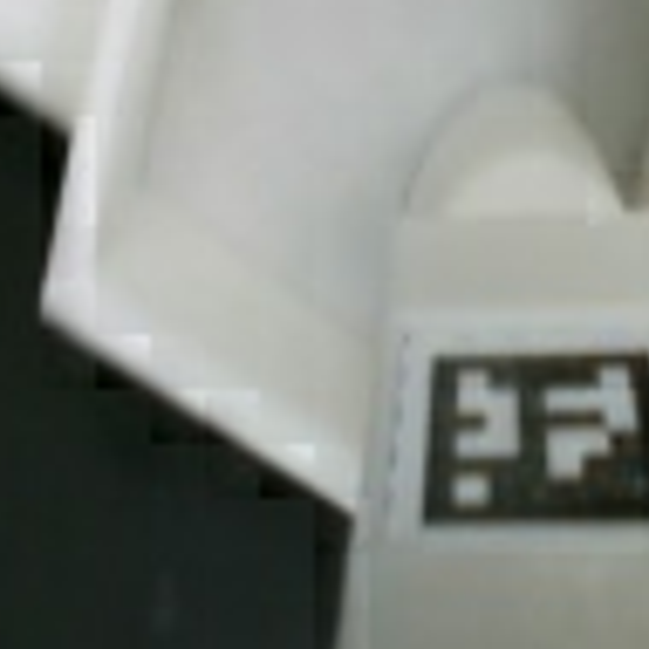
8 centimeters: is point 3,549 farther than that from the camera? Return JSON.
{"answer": true}
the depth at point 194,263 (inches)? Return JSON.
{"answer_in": 5.8}
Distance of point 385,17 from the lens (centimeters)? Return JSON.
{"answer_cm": 14.6}
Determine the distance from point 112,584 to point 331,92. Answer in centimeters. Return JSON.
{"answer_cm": 5.3}
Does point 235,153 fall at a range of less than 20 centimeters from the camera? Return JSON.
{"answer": true}
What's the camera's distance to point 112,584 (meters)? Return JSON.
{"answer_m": 0.165}
